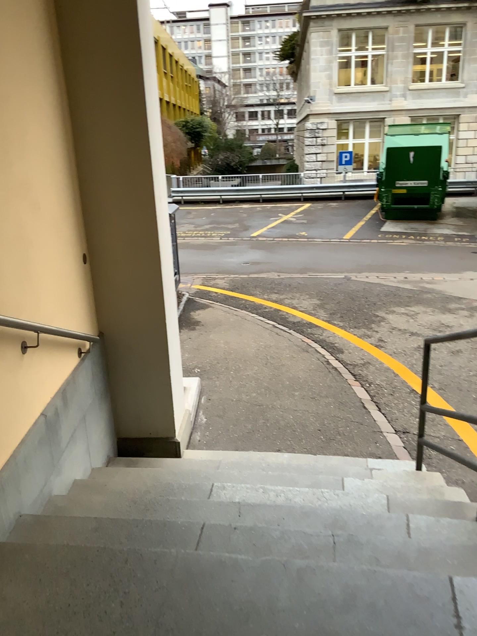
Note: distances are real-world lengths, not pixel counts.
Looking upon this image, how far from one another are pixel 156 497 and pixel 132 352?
49.7 inches

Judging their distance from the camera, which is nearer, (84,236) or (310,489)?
(310,489)

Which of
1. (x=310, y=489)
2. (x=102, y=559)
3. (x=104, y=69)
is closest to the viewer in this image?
(x=102, y=559)

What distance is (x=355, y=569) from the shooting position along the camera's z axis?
1774 millimetres

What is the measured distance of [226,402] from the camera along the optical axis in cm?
474

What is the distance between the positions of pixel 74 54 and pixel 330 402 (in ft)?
10.9

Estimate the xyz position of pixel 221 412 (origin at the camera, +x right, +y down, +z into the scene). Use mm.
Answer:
(-141, 877, 4559)

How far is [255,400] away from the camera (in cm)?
477

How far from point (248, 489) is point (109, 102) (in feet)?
7.70

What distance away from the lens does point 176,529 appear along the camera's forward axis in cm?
206

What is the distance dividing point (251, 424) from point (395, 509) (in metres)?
1.93

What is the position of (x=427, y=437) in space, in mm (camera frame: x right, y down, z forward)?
(1492, 992, 4141)

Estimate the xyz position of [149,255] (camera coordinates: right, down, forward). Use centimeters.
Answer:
(-57, -36, 341)

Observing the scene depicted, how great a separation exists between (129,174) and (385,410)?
2.88 metres

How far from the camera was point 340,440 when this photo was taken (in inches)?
161

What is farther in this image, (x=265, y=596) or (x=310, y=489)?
(x=310, y=489)

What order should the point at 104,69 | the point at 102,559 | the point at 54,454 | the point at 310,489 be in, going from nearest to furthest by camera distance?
the point at 102,559 → the point at 54,454 → the point at 310,489 → the point at 104,69

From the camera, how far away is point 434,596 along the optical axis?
1607 millimetres

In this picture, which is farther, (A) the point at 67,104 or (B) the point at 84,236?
(B) the point at 84,236

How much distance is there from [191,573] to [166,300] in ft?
6.79

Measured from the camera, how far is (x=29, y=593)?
1619 mm

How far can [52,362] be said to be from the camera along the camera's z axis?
267 centimetres

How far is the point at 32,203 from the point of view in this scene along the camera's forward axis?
2539 millimetres
